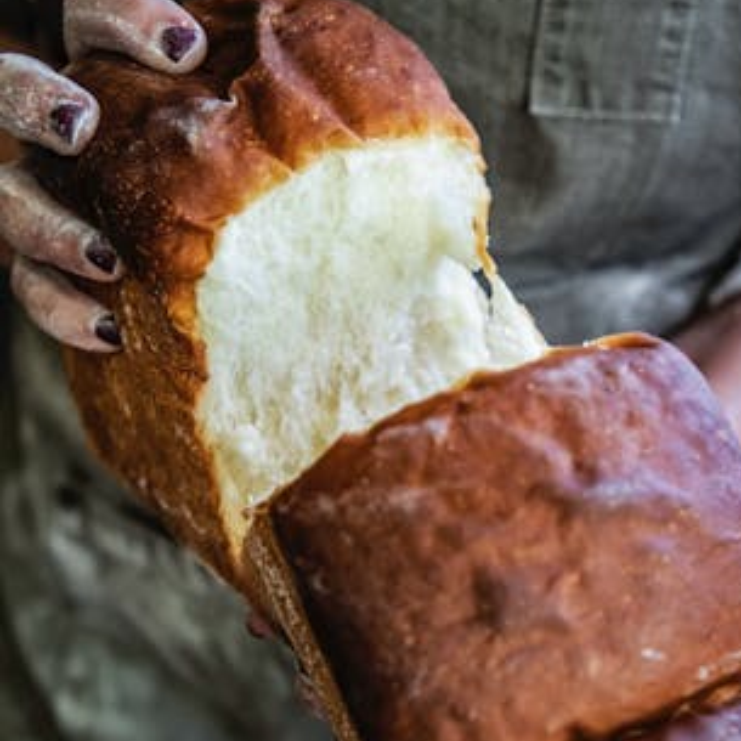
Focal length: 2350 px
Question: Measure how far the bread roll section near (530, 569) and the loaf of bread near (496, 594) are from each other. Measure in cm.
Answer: about 1 cm

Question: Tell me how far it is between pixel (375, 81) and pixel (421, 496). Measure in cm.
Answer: about 13 cm

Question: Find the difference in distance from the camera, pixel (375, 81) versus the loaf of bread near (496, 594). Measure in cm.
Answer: about 8 cm

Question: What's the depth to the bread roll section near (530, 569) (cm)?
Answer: about 50 cm

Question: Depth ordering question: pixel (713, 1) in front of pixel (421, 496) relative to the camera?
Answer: no

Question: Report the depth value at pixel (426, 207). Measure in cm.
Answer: about 58 cm

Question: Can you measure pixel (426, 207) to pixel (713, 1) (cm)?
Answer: about 17 cm

